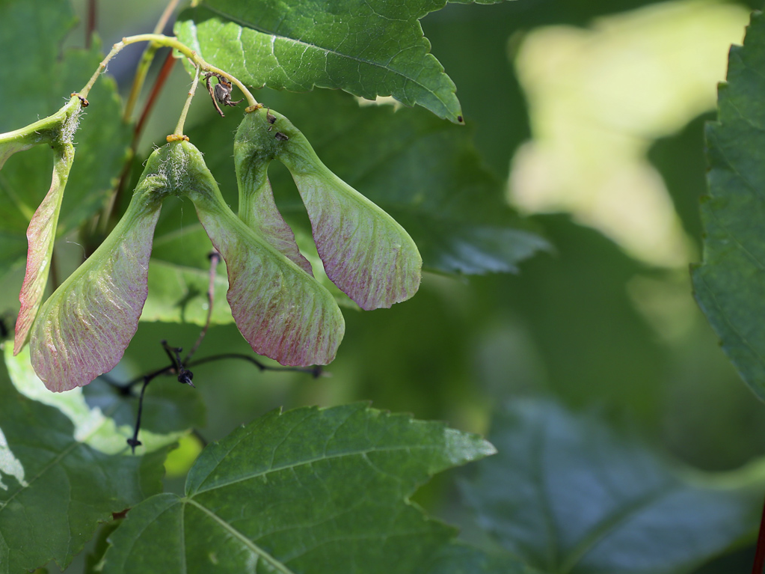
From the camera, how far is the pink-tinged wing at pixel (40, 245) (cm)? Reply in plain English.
The distance between the lens and the pink-tinged wing at pixel (40, 245) is 9.9 centimeters.
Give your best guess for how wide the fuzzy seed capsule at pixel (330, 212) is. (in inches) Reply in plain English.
In reality, the fuzzy seed capsule at pixel (330, 212) is 0.3 inches wide.
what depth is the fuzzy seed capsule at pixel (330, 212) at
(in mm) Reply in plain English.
In camera coordinates, the fuzzy seed capsule at pixel (330, 212) has a depth of 100 millimeters.
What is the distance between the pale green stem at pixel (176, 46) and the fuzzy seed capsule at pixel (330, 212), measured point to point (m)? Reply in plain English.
The direct distance between the pale green stem at pixel (176, 46) and the fuzzy seed capsule at pixel (330, 212) works out to 0.025 meters.
